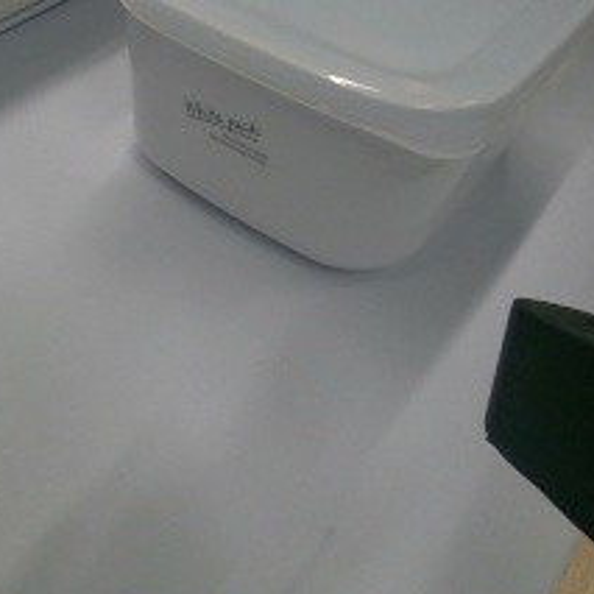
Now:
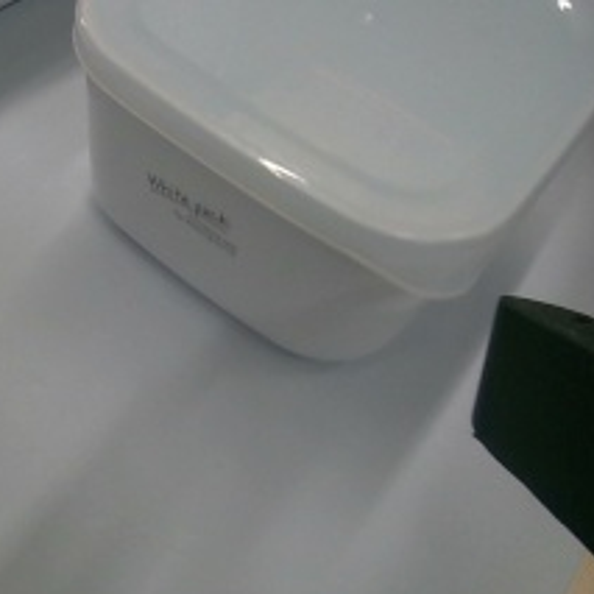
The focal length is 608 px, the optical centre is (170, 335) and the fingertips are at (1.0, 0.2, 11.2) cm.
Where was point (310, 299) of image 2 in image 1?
[340, 198]
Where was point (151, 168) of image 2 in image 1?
[188, 94]
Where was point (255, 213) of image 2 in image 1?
[282, 113]
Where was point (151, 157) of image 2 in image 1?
[187, 83]
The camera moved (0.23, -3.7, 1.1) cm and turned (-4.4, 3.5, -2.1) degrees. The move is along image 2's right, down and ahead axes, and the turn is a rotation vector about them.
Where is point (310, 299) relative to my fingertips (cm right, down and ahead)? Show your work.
In image 1: (340, 198)
Lens distortion: small
Corrected for the turn = (340, 198) rotated by (4.4, -3.5, 2.1) degrees = (309, 156)
Shift in y = 156 - 299 = -143 px
Pixels from centre = 156 - 335 = -179 px
Depth = (focal length * move down - pixels from centre * move ahead) / shift = (608 * (-3.7) - (-179) * 1.1) / (-143) = (-2249.6 - (-196.9)) / (-143) = -2052.7 / (-143) = 14.4 cm
Right of the camera = (x - centre x) * depth / focal length = (310 - 170) * 14.4 / 608 = 3.3 cm
Down from the camera = (y - centre y) * depth / focal length = (299 - 335) * 14.4 / 608 = -0.9 cm
Offset = (right, down, depth) - fingertips = (3.3, -0.9, 14.4) - (1.0, 0.2, 11.2) = (2.3, -1.1, 3.2) cm
Between the fingers? no
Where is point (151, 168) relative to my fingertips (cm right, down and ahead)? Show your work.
In image 1: (188, 94)
Lens distortion: small
Corrected for the turn = (188, 94) rotated by (4.4, -3.5, 2.1) degrees = (161, 38)
Shift in y = 38 - 168 = -130 px
Pixels from centre = 38 - 335 = -297 px
Depth = (focal length * move down - pixels from centre * move ahead) / shift = (608 * (-3.7) - (-297) * 1.1) / (-130) = (-2249.6 - (-326.7)) / (-130) = -1922.9 / (-130) = 14.8 cm
Right of the camera = (x - centre x) * depth / focal length = (151 - 170) * 14.8 / 608 = -0.5 cm
Down from the camera = (y - centre y) * depth / focal length = (168 - 335) * 14.8 / 608 = -4.1 cm
Offset = (right, down, depth) - fingertips = (-0.5, -4.1, 14.8) - (1.0, 0.2, 11.2) = (-1.5, -4.3, 3.6) cm
Between the fingers? no
